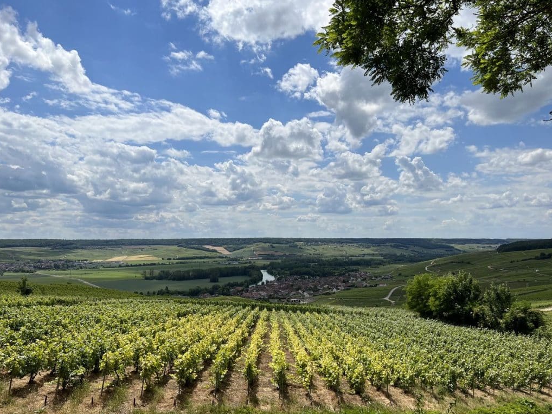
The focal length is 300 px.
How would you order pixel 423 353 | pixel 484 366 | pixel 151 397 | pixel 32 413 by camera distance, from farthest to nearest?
pixel 423 353, pixel 484 366, pixel 151 397, pixel 32 413

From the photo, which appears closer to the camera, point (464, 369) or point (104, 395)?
point (104, 395)

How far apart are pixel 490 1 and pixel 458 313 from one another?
2452 inches

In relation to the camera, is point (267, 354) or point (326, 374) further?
point (267, 354)

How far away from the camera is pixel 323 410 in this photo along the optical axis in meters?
13.8

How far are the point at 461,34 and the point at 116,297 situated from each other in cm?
7819

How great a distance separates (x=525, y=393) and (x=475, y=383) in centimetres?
319

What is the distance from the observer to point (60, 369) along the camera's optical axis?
12.8 m

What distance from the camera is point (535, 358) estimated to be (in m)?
25.9

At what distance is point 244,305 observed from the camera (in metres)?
72.9

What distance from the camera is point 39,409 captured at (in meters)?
11.3

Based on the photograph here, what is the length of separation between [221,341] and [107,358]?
1200 centimetres

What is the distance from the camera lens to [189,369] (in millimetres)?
14466

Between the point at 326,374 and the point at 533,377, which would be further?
the point at 533,377

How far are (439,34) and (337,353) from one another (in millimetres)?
19771

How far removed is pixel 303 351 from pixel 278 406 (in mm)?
5112

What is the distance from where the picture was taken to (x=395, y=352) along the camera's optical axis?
23.5 meters

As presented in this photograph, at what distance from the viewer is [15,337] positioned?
1842 centimetres

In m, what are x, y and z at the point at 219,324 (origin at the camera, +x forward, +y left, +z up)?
(33.70, 6.42, -13.38)

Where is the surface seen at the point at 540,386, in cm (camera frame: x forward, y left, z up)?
(2035, -1811, -1229)

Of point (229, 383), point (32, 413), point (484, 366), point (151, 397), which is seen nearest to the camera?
point (32, 413)

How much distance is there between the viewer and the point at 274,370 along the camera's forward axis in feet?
51.4

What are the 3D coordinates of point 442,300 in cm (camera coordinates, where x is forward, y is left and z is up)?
(5952, -3335, -1873)
